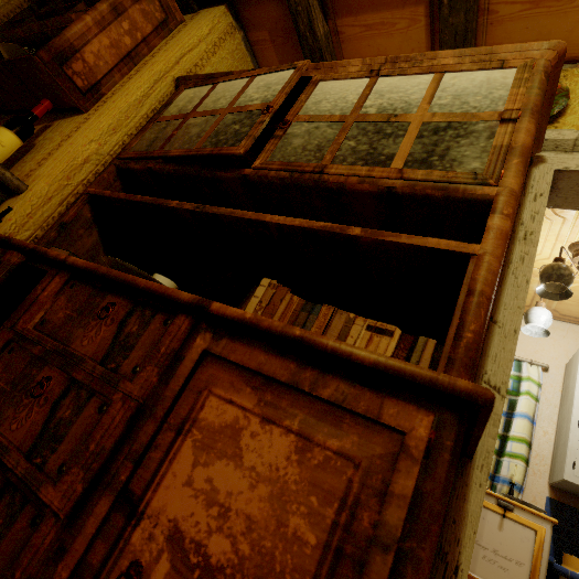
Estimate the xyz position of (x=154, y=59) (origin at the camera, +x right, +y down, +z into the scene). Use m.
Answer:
(-0.77, -1.34, 2.09)

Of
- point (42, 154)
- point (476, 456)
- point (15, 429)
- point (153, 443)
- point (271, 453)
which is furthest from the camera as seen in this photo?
point (42, 154)

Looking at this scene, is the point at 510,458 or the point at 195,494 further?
the point at 510,458

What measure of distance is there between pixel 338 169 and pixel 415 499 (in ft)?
3.20

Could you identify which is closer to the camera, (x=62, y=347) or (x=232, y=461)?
(x=232, y=461)

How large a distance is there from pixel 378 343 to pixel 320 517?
532 millimetres

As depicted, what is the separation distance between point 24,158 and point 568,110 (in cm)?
268

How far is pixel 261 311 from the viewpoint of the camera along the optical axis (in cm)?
121

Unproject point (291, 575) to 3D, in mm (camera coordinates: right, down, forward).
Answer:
(5, 424, 530)

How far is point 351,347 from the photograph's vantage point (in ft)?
2.13

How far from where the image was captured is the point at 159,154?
1609 mm

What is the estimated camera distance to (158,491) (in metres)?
0.68

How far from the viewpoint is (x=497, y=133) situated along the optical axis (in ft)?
3.30

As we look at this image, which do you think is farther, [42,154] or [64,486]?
[42,154]

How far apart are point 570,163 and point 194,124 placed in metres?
1.63

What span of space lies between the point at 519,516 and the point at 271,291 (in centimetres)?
253

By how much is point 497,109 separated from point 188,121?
4.35ft

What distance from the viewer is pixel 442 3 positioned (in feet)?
5.39

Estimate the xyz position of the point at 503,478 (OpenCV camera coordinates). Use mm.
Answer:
(1832, 1607, 2904)

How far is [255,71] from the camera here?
5.56 ft

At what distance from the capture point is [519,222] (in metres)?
1.30

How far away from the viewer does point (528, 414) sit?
10.0ft

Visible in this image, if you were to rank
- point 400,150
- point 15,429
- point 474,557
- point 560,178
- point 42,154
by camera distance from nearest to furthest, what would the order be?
point 15,429, point 400,150, point 560,178, point 42,154, point 474,557
